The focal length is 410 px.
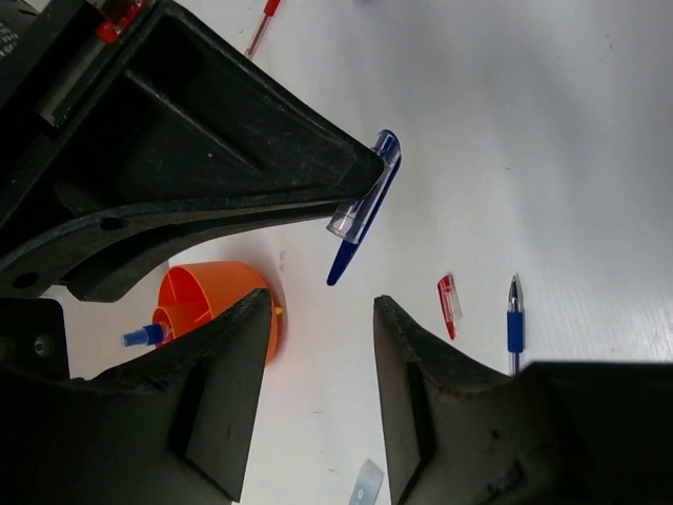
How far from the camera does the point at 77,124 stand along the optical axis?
4.54 inches

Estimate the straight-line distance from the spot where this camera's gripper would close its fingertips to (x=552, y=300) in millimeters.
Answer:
198

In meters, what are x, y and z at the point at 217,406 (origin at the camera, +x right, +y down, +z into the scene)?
(-0.025, 0.032, 0.088)

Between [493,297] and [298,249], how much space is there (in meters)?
0.22

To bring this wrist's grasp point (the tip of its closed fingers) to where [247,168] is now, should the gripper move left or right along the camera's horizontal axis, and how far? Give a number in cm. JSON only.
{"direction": "left", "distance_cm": 2.0}

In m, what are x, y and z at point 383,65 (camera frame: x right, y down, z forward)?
(0.040, -0.165, 0.356)

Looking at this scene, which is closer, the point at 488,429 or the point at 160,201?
the point at 488,429

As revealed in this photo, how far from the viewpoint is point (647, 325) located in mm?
241

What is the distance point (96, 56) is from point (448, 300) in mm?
280

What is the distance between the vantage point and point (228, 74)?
0.12 m

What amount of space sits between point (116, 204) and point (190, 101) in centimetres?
3.9

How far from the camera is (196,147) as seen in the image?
12.5 centimetres

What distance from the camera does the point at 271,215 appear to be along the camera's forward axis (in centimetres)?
14.0

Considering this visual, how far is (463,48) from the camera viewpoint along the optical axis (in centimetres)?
30.4

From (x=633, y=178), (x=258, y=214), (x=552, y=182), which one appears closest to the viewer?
(x=258, y=214)

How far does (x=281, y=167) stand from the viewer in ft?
0.40

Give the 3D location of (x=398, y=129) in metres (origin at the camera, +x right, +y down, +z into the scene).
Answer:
(0.052, -0.108, 0.352)

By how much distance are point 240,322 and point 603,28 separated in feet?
0.90

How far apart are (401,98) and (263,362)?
0.28m

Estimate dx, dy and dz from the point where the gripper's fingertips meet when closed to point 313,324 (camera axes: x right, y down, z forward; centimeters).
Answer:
(-1.9, 5.8, 30.2)

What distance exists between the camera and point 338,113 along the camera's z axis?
15.67 inches

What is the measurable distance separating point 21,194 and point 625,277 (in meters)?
0.29

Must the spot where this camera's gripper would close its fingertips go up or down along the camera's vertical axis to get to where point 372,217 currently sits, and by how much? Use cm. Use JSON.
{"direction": "up", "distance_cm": 2.9}

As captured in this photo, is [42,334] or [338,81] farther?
[338,81]

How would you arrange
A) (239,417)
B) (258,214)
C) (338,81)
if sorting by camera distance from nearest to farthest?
(239,417), (258,214), (338,81)

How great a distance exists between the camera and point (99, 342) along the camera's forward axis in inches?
24.34

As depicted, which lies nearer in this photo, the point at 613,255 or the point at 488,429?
the point at 488,429
